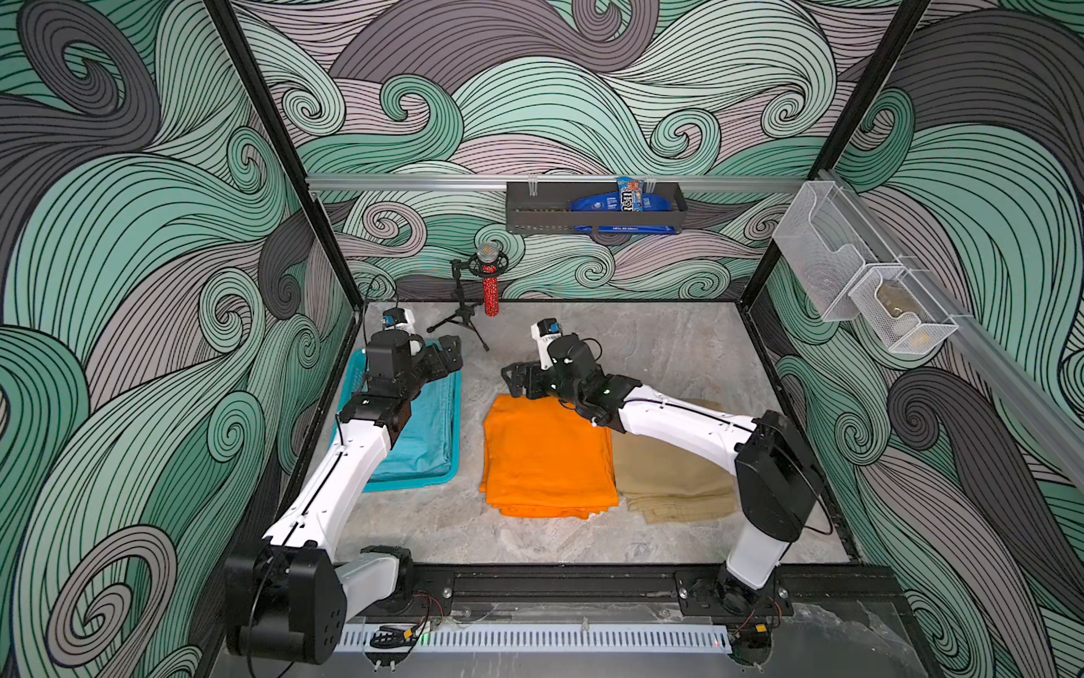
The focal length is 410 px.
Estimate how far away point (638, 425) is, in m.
0.591
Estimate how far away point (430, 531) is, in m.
0.823
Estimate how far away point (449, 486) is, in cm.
87.9
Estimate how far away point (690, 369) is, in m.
1.090
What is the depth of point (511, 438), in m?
0.925
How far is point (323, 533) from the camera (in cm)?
42.3
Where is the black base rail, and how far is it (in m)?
(432, 591), 0.740 m
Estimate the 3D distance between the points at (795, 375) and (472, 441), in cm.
83.6
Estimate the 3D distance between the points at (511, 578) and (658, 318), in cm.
77.3
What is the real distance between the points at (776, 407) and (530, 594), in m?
0.712
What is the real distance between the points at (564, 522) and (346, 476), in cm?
49.9
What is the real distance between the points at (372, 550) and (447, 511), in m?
0.196
